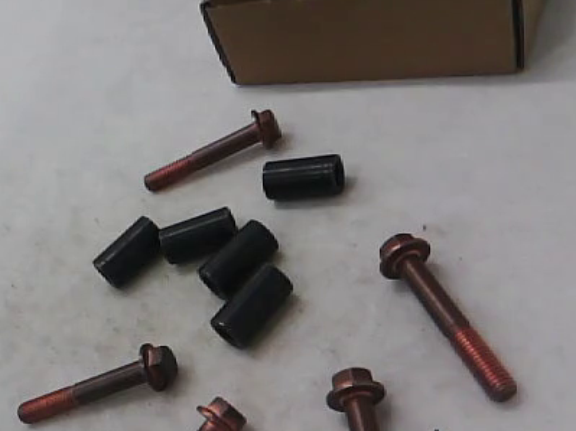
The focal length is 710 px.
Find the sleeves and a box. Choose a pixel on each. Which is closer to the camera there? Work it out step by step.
Sleeves: pixel (237, 258), depth: about 29.2 cm
Box: pixel (368, 38), depth: about 32.2 cm
Comparison: 29.2 < 32.2
Answer: sleeves
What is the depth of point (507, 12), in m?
0.287
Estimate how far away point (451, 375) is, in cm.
24.3
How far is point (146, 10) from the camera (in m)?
0.476
